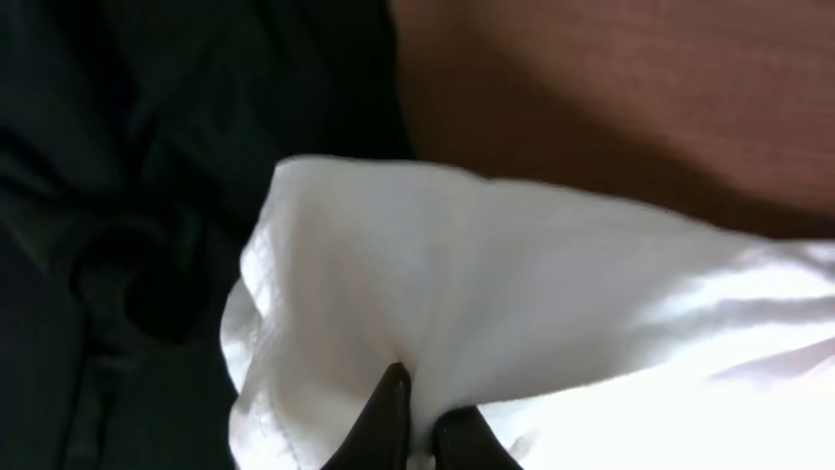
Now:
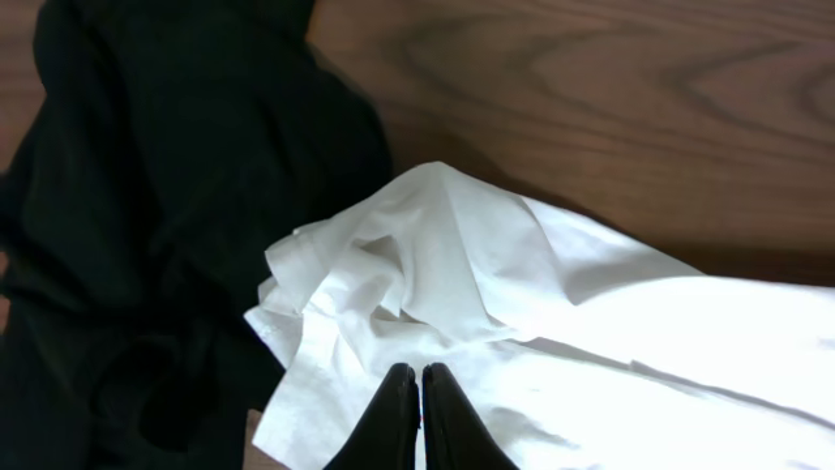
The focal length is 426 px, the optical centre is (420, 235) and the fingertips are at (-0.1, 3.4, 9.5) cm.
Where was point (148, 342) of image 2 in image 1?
[129, 228]
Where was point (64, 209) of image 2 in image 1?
[25, 81]
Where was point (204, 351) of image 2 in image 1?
[193, 244]
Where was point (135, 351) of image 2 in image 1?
[115, 236]
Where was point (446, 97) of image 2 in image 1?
out of view
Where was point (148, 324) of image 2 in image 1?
[128, 209]
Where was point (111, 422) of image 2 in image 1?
[97, 307]
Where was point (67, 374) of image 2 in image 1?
[43, 256]
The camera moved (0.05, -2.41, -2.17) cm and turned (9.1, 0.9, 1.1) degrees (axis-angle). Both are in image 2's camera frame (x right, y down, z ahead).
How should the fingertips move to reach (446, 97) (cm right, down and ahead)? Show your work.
Match in image 1: out of view, so can't triangulate
Estimated depth ≈ 29.1 cm
Right of the camera = (x − centre x) × depth / focal length = (446 − 420) × 29.1 / 426 = 1.8 cm
Down from the camera = (y − centre y) × depth / focal length = (97 − 235) × 29.1 / 426 = -9.4 cm
From the fingertips = (right, down, depth) − fingertips = (1.8, -9.4, 29.1) − (-0.1, 3.4, 9.5) = (1.9, -12.8, 19.6) cm
Is that point where the fingertips would close? no
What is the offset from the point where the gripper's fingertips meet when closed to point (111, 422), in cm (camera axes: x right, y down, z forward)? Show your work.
Match in image 1: (97, 307)
Lens distortion: small
With the camera's turn undone = (97, 307) rotated by (-9.1, -0.9, -1.1) degrees = (74, 387)
Parallax in x = 74 − 111 = -37 px
Pixels from centre = 74 − 420 = -346 px
Depth = (focal length × move right − pixels from centre × move ahead) / parallax = (426 × 0.05 − (-346) × (-2.17)) / (-37) = (21.3 − 750.82) / (-37) = -729.52 / (-37) = 19.7 cm
Right of the camera ≈ -14.5 cm
Down from the camera ≈ 8.8 cm
From the fingertips = (right, down, depth) − fingertips = (-14.5, 8.8, 19.7) − (-0.1, 3.4, 9.5) = (-14.4, 5.4, 10.2) cm
Is that point where the fingertips would close? no
